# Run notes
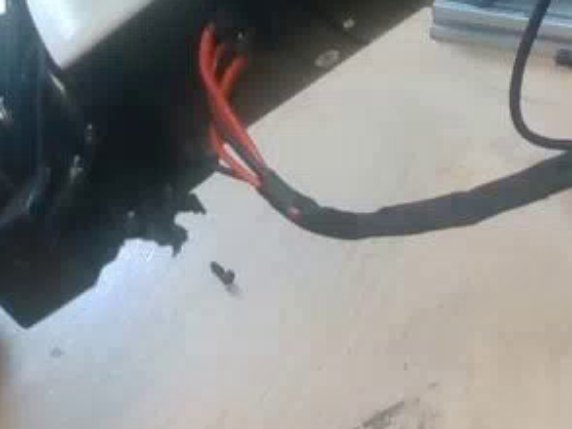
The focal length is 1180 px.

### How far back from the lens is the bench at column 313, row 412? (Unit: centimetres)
42.9

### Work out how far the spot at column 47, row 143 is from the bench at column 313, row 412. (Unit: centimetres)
20.0

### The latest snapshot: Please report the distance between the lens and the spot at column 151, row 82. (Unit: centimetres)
25.0

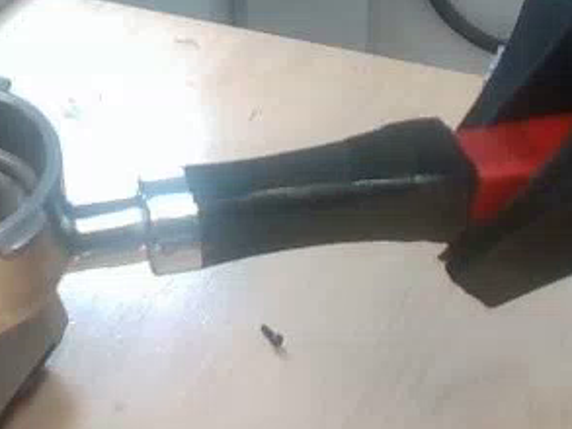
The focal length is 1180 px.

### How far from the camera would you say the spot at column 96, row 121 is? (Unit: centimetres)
67.2

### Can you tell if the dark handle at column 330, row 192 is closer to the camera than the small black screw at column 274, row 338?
yes

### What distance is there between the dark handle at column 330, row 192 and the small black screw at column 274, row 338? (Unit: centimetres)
24.4

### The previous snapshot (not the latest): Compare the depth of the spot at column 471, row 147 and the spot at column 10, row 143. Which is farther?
spot at column 471, row 147

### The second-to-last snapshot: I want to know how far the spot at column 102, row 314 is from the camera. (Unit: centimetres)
46.3

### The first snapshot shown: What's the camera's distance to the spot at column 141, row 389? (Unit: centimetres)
43.3

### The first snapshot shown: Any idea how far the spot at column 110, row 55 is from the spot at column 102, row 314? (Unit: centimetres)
23.5

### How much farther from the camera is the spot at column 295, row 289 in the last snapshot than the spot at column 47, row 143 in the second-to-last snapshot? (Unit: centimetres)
30.1

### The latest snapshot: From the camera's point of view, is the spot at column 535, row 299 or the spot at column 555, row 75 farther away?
spot at column 535, row 299

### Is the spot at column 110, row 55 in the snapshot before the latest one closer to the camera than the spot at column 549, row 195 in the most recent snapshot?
yes

